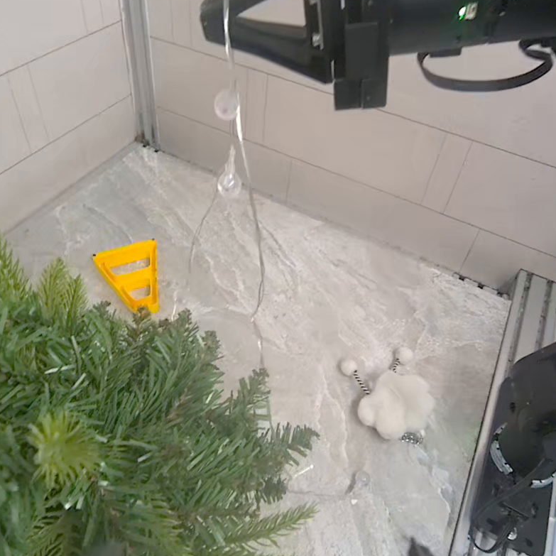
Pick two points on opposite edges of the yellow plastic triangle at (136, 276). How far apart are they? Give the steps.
Physical size ≈ 7.2 cm
Opposite edges: (104, 278), (157, 276)
Size in pixels = √((157 − 104)² + (278 − 276)²) = 53 px
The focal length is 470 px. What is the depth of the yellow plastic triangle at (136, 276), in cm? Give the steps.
Depth = focal length × physical size / size in pixels = 470 × 7.2 / 53 = 63.8 cm
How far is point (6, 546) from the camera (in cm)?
17.0
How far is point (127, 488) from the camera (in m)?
0.210
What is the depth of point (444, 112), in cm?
66.5
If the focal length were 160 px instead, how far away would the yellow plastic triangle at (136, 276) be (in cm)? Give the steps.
Depth = focal length × physical size / size in pixels = 160 × 7.2 / 53 = 21.7 cm
